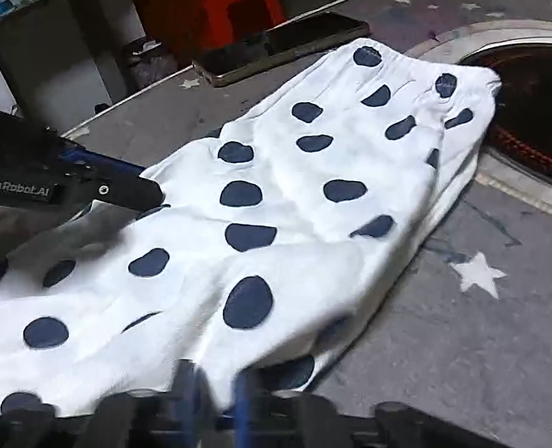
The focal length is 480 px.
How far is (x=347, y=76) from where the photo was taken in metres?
0.317

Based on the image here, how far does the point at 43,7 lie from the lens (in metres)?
1.407

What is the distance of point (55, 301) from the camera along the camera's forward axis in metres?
0.202

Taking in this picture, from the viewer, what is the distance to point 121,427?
7.7cm

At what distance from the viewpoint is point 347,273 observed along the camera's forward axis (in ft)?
0.569

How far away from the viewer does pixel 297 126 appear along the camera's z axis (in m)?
0.298

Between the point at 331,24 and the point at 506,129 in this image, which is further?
the point at 331,24

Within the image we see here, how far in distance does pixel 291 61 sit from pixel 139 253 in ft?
0.865

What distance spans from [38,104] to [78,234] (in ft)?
5.804

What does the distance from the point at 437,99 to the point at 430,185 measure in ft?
0.301

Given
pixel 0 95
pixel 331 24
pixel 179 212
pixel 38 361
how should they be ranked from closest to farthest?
pixel 38 361, pixel 179 212, pixel 331 24, pixel 0 95

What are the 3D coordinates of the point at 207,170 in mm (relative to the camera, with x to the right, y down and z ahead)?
(-39, -31, 272)

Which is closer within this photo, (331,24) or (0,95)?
(331,24)

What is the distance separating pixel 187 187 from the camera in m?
0.262

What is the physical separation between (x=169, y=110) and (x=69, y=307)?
228 millimetres

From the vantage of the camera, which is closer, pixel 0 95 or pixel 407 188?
pixel 407 188

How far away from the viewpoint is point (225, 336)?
0.145 m

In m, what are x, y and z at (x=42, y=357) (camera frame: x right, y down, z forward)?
(-0.091, 0.053, 0.167)

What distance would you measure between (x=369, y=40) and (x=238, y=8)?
1653 millimetres

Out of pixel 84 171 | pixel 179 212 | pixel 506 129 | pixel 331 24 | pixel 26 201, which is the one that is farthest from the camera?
pixel 331 24

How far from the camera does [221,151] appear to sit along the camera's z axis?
0.932 ft

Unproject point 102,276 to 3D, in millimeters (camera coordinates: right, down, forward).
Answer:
(-83, 25, 218)

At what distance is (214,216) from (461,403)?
14.6cm
